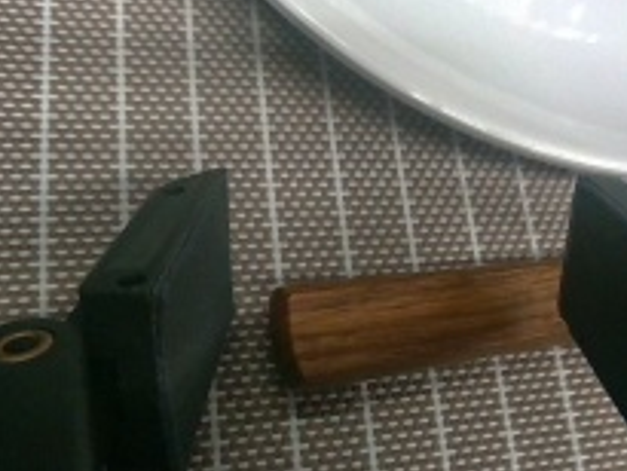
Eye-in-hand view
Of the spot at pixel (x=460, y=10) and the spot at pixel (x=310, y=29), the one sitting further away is the spot at pixel (x=460, y=10).
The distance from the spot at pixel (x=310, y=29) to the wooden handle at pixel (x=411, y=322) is 0.051 m.
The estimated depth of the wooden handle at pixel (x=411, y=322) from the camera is 0.106 m.
